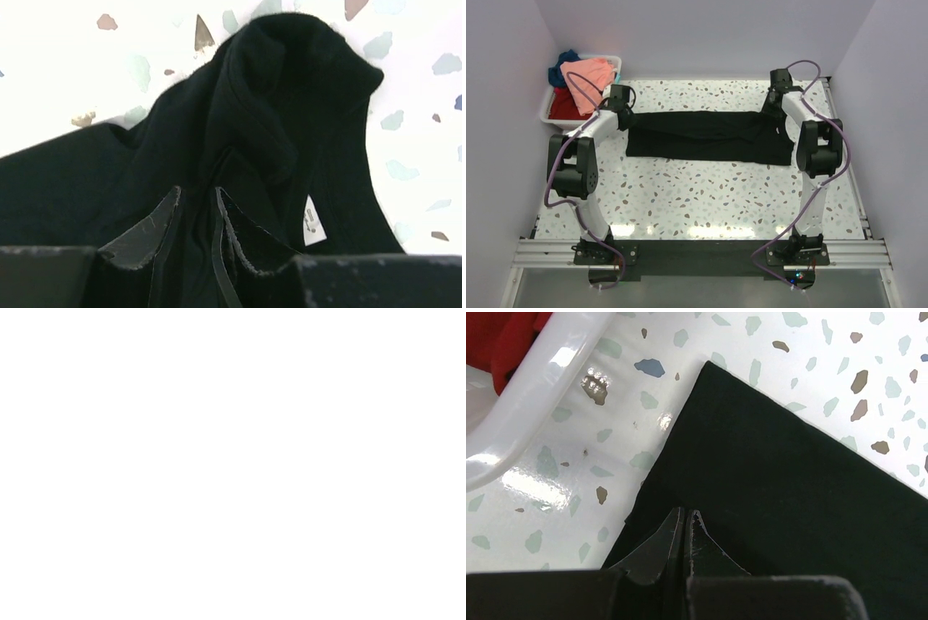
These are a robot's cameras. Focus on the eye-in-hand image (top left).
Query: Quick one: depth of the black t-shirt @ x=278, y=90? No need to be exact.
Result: Roughly 6 inches.
